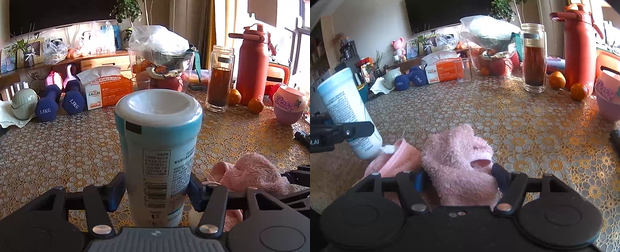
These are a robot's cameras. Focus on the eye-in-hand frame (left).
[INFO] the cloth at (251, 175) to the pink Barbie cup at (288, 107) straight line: 32 centimeters
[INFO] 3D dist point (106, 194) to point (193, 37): 176 centimeters
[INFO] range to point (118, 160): 30 centimeters
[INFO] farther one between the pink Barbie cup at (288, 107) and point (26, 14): point (26, 14)
